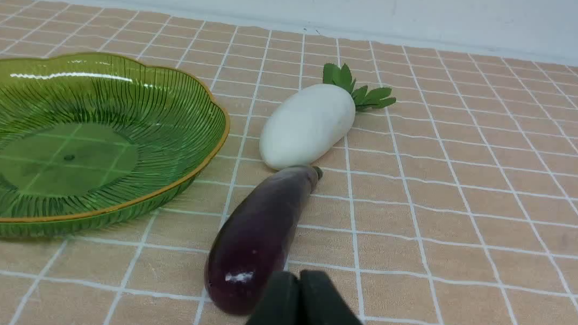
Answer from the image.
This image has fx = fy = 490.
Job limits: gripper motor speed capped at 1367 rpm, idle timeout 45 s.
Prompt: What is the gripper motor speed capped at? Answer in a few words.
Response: 1367 rpm

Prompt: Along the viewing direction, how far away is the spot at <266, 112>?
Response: 511 mm

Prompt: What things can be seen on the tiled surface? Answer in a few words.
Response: A green dish, an eggplant and a white vegetable with leaves

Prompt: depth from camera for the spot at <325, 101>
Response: 434 mm

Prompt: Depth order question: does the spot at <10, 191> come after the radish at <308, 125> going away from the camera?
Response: No

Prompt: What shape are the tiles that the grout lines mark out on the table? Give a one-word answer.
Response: Rectangular

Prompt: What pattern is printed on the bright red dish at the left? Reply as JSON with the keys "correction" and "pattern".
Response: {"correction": "The dish at the left is green, not red", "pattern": null}

